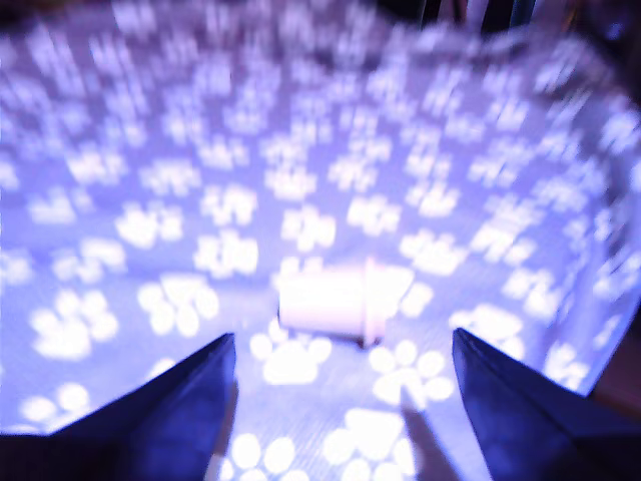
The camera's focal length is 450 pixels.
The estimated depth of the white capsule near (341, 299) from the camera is 19 cm.
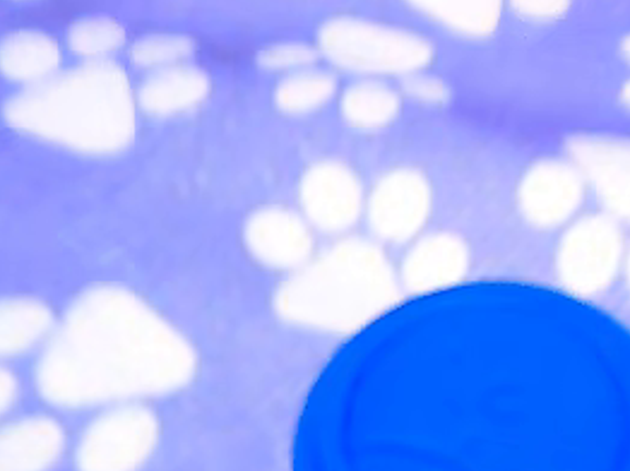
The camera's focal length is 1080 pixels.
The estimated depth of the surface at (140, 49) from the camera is 19 cm.
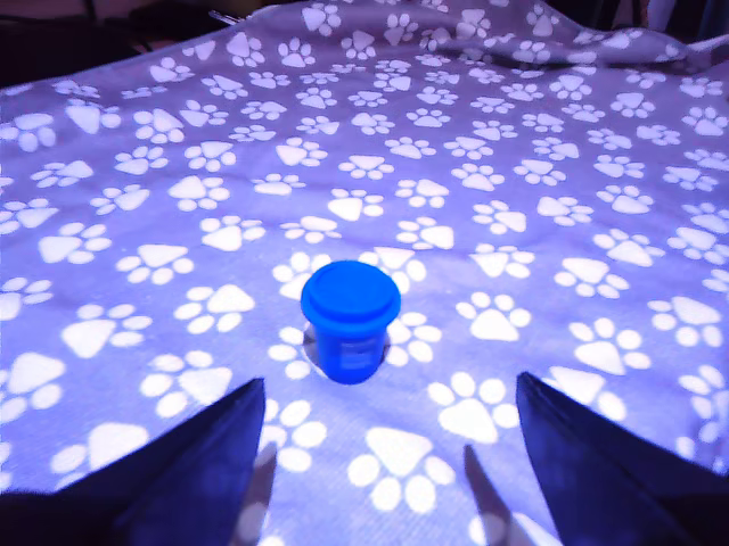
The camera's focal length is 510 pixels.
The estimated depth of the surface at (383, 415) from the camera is 19 cm.
